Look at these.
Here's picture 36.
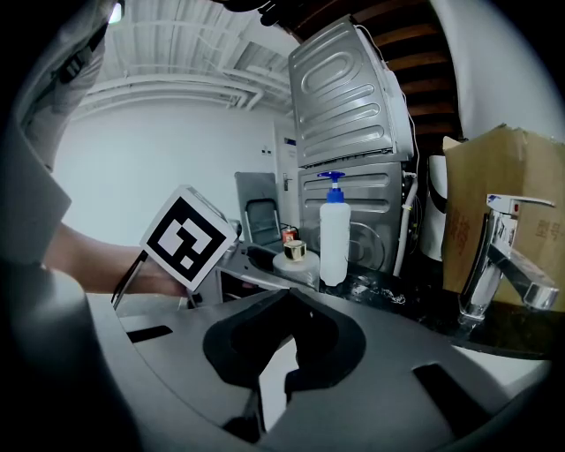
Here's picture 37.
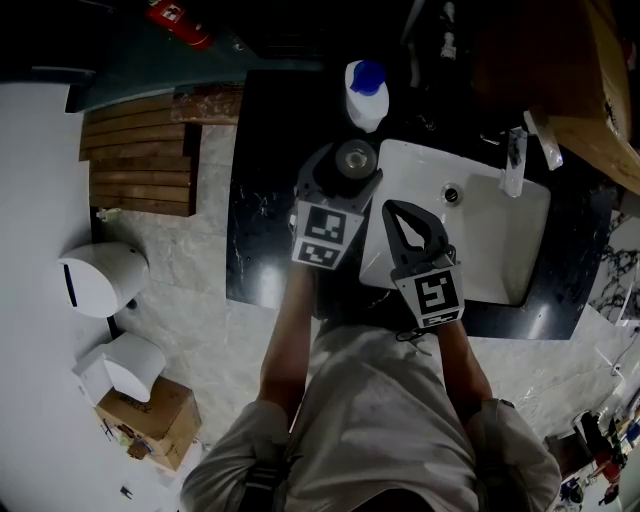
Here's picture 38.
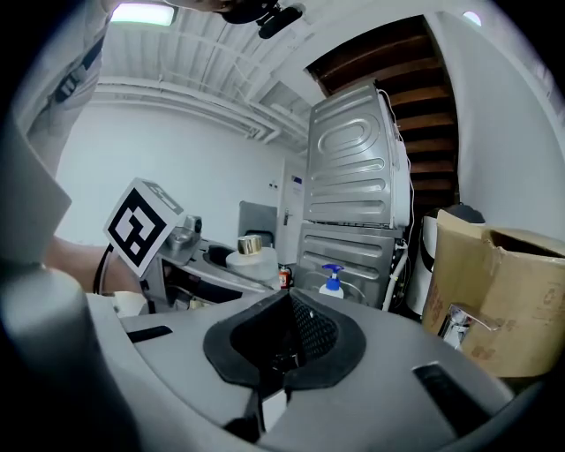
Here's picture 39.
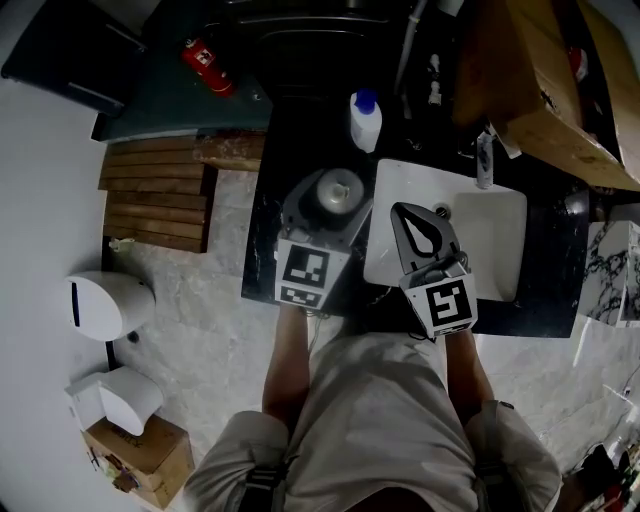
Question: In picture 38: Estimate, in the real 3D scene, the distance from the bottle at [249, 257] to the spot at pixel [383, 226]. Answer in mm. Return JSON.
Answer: {"result_mm": 522}

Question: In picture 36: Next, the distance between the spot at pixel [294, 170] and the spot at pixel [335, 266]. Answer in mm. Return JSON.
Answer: {"result_mm": 2502}

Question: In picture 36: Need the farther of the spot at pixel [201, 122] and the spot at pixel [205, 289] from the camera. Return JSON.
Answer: {"result": "spot at pixel [201, 122]"}

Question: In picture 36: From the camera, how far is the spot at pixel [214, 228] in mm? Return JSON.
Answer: {"result_mm": 97}

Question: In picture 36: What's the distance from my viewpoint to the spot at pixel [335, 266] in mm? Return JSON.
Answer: {"result_mm": 223}

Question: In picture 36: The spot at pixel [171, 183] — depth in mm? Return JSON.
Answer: {"result_mm": 1265}

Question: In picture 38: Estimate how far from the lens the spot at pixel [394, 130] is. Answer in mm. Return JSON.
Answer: {"result_mm": 483}

